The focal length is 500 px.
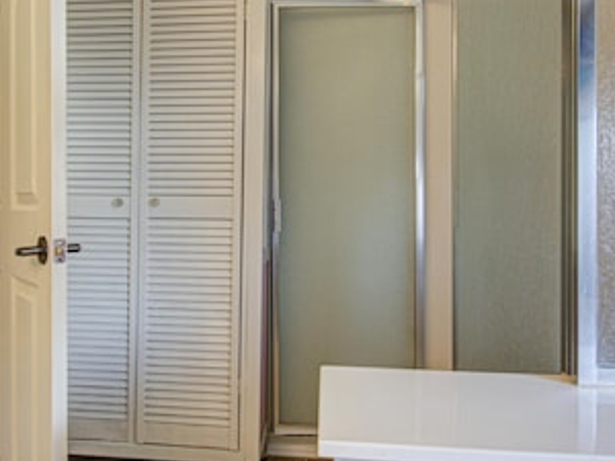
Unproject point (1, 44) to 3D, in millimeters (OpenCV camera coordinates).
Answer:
(-867, -527, 1278)

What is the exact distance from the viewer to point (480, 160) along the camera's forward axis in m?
1.32

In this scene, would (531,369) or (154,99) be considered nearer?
(531,369)

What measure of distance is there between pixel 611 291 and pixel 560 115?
29 centimetres

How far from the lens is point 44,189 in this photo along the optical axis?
1074 mm

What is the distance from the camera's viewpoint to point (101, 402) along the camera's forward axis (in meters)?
1.73

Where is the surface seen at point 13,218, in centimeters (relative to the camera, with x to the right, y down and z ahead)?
(-77, -4, 123)

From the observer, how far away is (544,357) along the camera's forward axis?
947mm

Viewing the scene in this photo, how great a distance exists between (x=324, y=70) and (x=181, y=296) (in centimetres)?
110

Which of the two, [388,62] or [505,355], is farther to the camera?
[388,62]

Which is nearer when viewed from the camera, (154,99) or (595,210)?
(595,210)

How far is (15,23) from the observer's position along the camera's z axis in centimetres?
119

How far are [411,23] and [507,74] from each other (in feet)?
3.58

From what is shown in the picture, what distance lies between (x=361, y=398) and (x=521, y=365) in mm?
464

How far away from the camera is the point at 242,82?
163 centimetres

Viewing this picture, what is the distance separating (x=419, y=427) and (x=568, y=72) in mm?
594

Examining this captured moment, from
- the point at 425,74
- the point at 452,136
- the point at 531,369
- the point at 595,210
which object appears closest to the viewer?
the point at 595,210

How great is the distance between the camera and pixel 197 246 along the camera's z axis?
5.52 ft

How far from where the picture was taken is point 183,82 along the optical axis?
1.63m

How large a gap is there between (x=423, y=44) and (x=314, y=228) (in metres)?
0.87

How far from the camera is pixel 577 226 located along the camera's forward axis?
821 millimetres

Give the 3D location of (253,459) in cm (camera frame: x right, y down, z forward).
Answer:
(-20, 76, 173)

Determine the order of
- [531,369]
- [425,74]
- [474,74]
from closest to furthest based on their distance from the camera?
[531,369] < [474,74] < [425,74]
